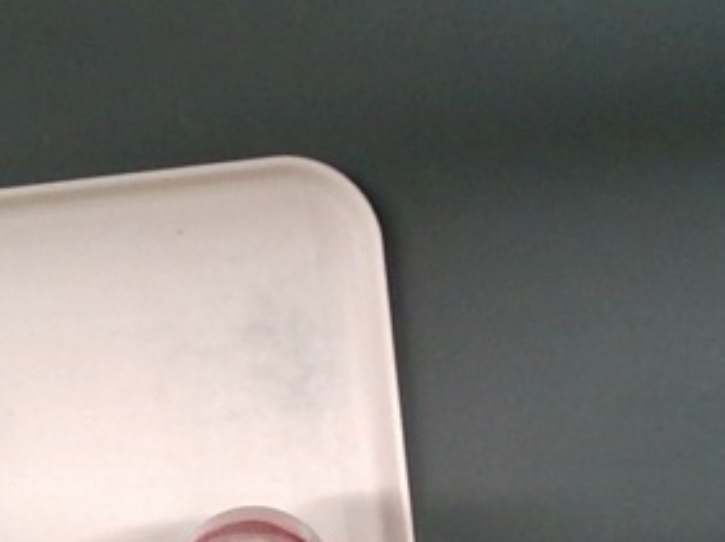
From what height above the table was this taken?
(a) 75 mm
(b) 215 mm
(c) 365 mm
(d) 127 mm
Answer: c
